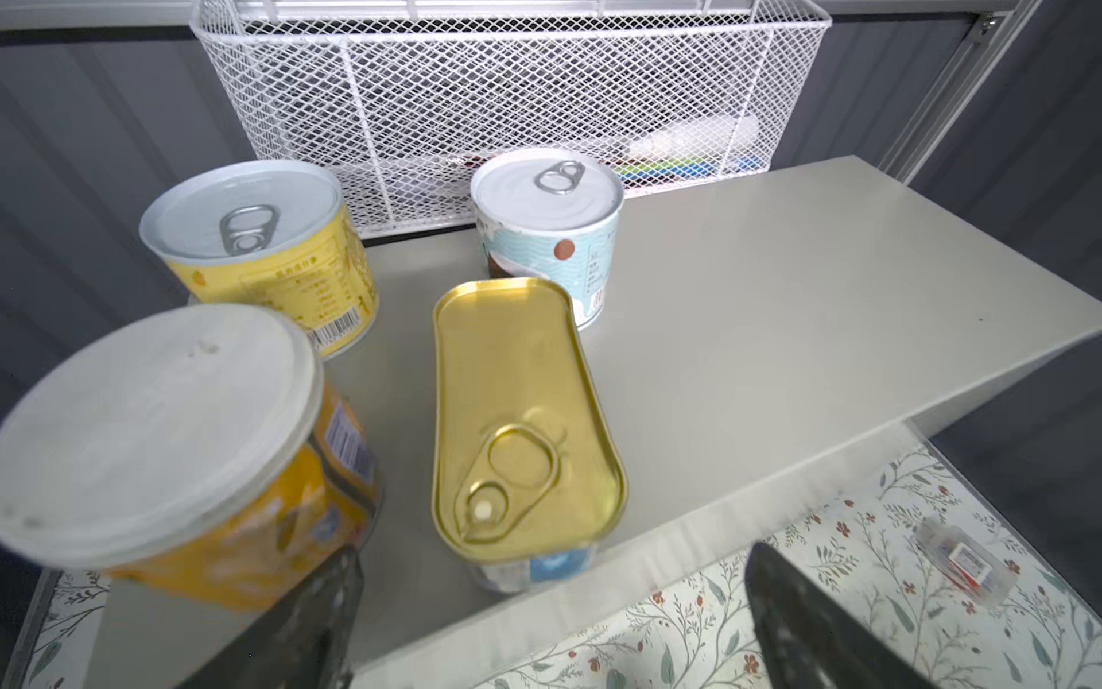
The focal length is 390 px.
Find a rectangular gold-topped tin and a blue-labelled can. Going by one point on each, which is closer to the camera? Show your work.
Rectangular gold-topped tin: pixel (530, 482), depth ≈ 11.1 cm
Blue-labelled can: pixel (548, 194), depth ≈ 18.7 cm
Compare the depths: 11.1 < 18.7
Answer: rectangular gold-topped tin
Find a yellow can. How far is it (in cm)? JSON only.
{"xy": [250, 231], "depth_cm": 15.7}
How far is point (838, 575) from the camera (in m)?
0.465
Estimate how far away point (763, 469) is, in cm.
16.8
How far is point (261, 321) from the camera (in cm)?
10.9
